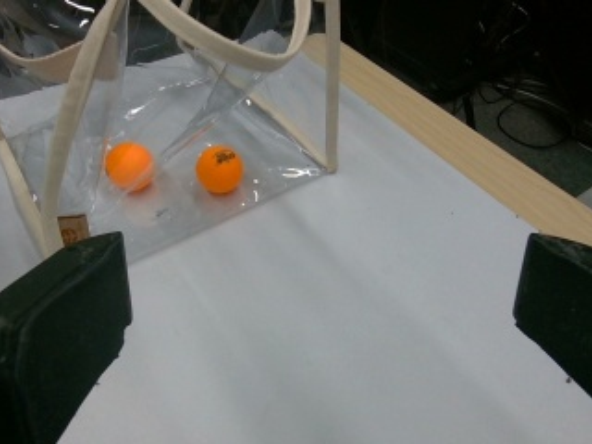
Q: How far from the bag located at (161, 121) is the orange ball located at (219, 163), in millimetres? No need to be exact. Number only.
A: 118
Q: Tell me the width of the orange ball located at (219, 163) in the real world. (in millimetres) No need to be exact. Number only.
A: 40
Q: Nearer to camera: the bag located at (161, 121), or the orange ball located at (219, 163)?
A: orange ball
